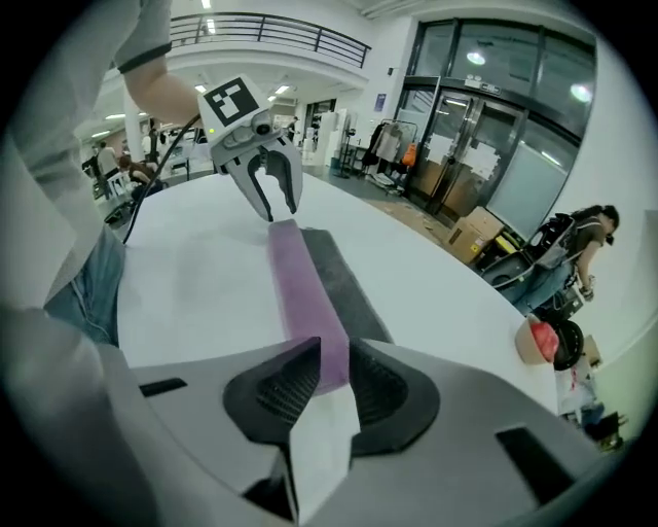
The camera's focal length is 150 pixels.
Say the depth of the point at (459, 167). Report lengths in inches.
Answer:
~83.1 inches.
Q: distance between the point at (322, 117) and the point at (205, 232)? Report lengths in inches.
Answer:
~230.0 inches.
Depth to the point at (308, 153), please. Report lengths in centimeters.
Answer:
~489.0 centimeters.
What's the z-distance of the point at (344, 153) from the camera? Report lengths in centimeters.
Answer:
~374.1 centimeters.
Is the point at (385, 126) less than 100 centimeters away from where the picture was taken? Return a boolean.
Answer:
False
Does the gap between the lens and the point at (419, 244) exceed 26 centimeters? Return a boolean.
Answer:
True
